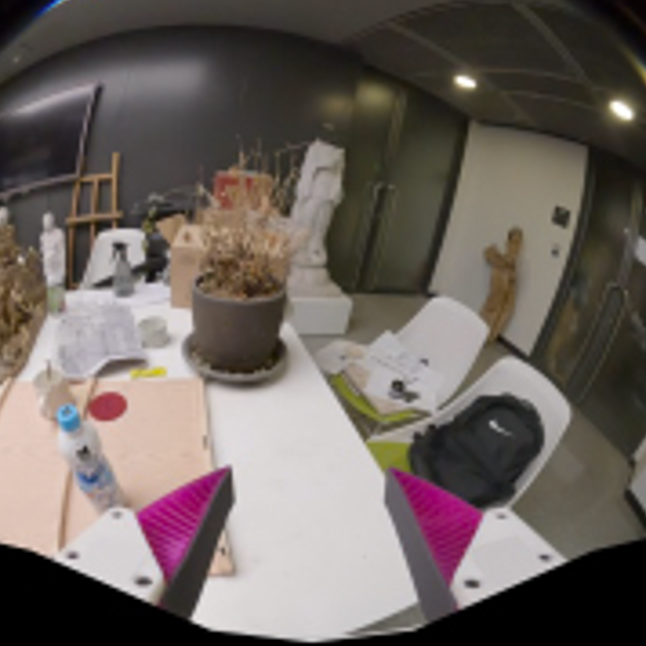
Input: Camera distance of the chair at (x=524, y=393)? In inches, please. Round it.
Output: ~36 inches
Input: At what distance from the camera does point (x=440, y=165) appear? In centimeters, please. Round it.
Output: ~343 centimeters
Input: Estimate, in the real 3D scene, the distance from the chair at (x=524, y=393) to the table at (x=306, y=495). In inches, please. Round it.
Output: ~34 inches
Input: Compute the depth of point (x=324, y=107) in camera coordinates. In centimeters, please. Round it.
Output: ~242 centimeters
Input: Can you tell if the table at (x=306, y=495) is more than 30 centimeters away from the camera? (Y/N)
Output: Y
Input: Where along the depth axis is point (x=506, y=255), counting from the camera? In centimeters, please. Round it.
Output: ~292 centimeters
